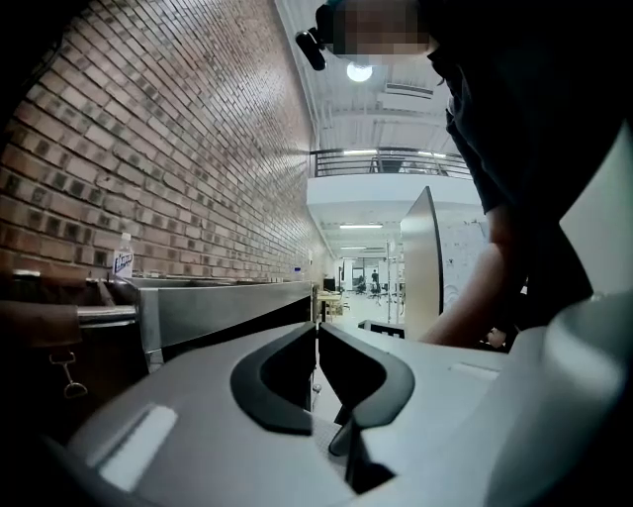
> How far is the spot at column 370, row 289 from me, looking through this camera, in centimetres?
Around 484.0 centimetres.
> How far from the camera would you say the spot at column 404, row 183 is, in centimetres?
253.2 centimetres or so.
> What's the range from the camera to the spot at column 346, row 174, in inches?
I'd say 106.8 inches.
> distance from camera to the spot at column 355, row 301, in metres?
Roughly 4.815 metres from the viewpoint.
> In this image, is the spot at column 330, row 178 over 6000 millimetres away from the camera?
no
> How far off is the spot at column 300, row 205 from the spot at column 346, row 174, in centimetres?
Somewhere around 119.7 centimetres.
